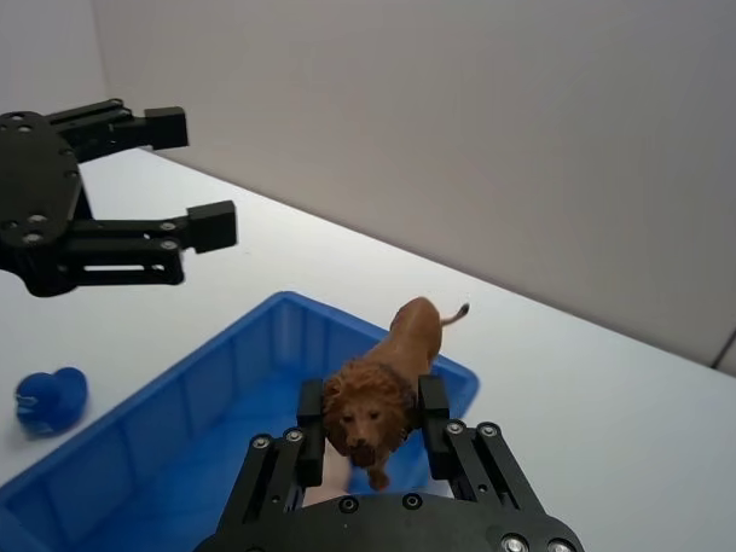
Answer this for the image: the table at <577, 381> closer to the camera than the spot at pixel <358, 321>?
no
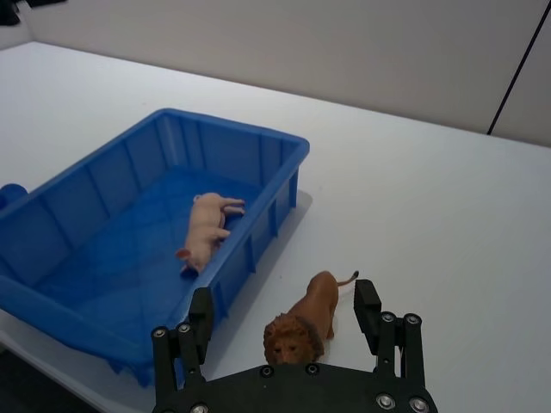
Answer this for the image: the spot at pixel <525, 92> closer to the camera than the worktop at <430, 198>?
no
